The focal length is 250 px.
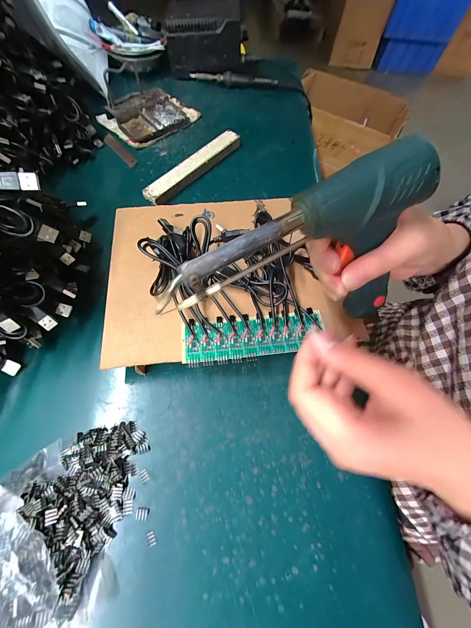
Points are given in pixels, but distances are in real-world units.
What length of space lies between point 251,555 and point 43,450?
0.645 ft

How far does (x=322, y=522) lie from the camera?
210mm

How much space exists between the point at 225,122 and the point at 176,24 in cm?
20.3

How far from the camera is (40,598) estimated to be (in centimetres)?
17.1

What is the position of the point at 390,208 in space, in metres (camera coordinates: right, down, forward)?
(0.096, -0.066, 0.157)

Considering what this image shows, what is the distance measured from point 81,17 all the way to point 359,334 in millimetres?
780

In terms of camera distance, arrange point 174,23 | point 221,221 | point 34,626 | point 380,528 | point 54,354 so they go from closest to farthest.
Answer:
point 34,626, point 380,528, point 54,354, point 221,221, point 174,23

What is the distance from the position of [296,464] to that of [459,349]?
0.17 metres

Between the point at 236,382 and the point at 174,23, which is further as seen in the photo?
the point at 174,23

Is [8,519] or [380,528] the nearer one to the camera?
[8,519]

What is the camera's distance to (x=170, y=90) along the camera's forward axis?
1.756 ft

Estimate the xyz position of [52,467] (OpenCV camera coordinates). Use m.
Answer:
(-0.156, 0.130, 0.214)

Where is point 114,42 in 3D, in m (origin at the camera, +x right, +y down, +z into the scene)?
(-0.235, -0.530, 0.491)

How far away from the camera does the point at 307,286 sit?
28.4cm

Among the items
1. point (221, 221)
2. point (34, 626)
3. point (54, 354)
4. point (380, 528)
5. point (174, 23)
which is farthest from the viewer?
point (174, 23)

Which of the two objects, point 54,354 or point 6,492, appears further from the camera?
point 54,354

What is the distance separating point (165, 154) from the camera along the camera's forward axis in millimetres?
432

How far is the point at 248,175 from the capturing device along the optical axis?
41.4cm

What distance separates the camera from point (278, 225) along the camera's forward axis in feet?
0.50

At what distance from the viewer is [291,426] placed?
246 mm

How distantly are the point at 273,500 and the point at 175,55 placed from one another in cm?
76.1

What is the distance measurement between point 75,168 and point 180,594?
0.53 m

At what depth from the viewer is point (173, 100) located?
0.48m
